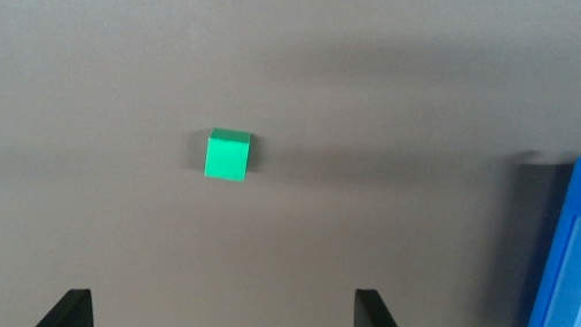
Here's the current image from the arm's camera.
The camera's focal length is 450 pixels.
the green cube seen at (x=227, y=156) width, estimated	3.5 centimeters
